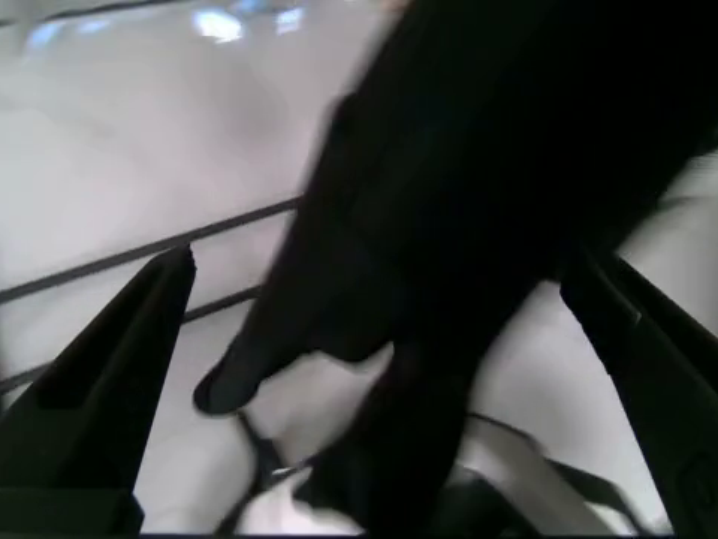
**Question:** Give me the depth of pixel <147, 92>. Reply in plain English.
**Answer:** Approximately 95.5cm.

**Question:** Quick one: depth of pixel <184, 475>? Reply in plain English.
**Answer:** Close to 69.5cm.

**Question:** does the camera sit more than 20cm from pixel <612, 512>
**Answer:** yep

